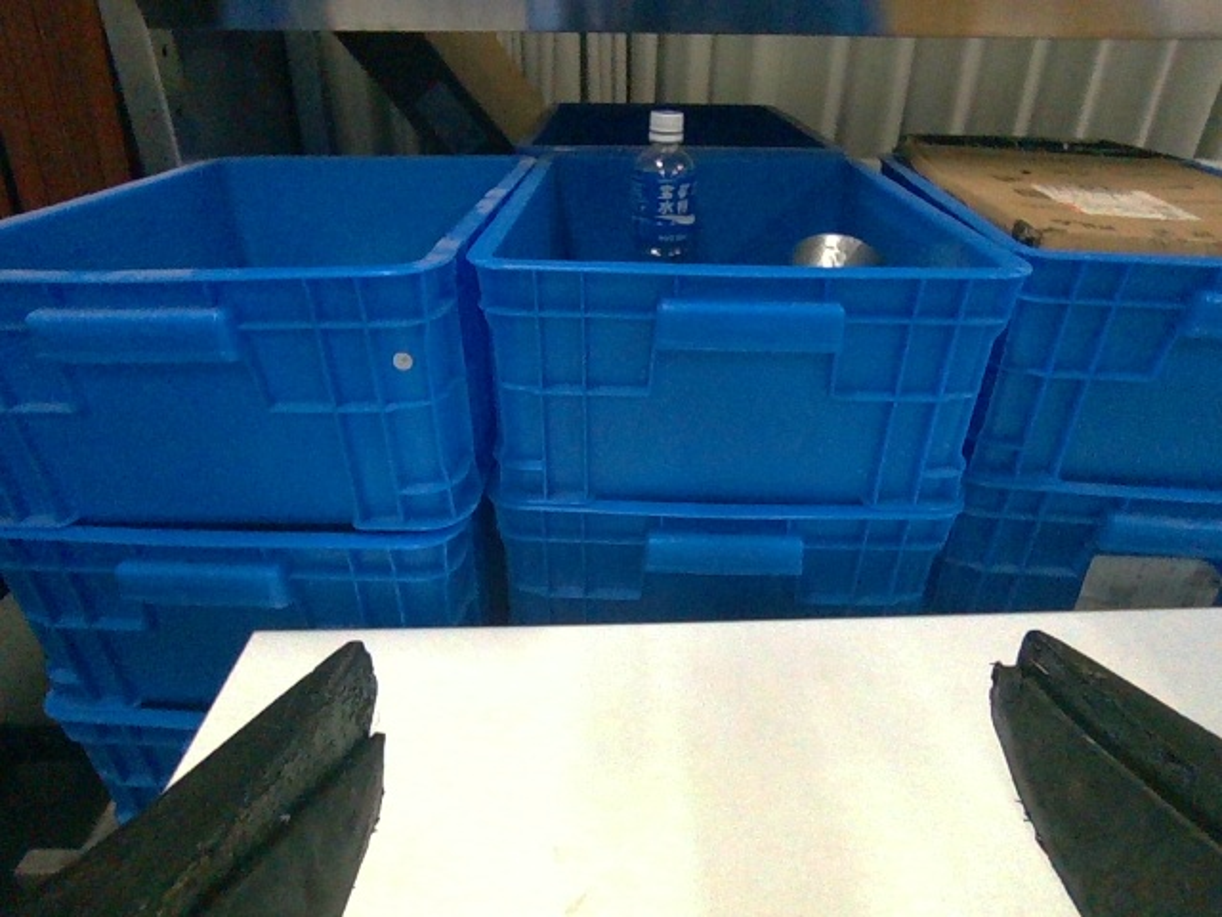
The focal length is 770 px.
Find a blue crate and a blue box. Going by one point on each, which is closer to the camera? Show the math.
Blue crate: at (736, 377), depth: about 45.1 cm
Blue box: at (142, 616), depth: about 49.8 cm
Depths: 45.1 < 49.8
Closer: blue crate
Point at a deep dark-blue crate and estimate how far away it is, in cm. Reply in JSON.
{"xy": [1024, 543], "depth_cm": 55.6}
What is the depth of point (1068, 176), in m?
0.716
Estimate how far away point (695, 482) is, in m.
0.492
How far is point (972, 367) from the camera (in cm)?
45.4
